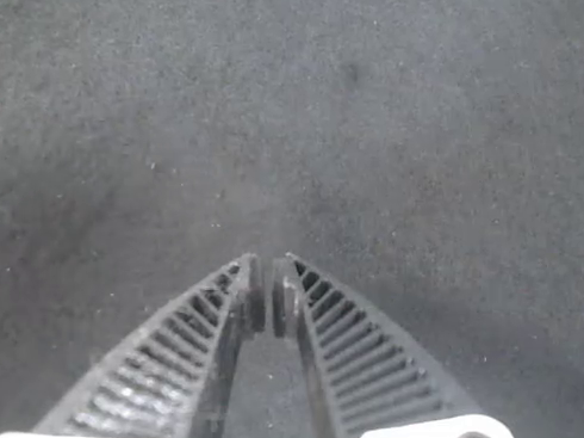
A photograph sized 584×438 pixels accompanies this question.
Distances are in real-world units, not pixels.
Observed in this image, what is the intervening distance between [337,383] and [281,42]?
117mm

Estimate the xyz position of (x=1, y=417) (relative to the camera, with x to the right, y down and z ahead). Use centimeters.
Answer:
(-8.5, 5.8, 16.5)

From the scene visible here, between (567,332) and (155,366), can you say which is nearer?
(155,366)

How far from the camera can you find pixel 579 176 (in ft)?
0.484

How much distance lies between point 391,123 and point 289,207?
40 mm

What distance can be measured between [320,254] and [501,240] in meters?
0.052

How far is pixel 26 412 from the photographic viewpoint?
0.537 feet

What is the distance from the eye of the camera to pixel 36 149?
181 mm

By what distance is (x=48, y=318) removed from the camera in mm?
168

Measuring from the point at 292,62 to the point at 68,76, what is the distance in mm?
76

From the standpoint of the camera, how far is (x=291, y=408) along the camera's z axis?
149 millimetres

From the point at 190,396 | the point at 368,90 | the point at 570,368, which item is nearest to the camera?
the point at 190,396

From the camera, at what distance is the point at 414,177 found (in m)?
0.157

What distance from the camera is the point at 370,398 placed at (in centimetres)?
9.1

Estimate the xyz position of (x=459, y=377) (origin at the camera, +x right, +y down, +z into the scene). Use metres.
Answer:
(0.045, 0.043, 0.143)

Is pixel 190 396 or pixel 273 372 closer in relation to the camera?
pixel 190 396

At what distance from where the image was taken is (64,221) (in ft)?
0.571

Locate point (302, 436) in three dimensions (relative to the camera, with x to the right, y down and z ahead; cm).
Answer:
(0.3, 5.9, 14.7)

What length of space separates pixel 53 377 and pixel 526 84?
16.4cm

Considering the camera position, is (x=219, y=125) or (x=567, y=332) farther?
(x=219, y=125)

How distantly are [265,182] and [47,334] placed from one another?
0.080 meters

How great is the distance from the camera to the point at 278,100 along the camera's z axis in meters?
0.169

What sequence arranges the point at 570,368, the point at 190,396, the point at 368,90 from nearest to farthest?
1. the point at 190,396
2. the point at 570,368
3. the point at 368,90
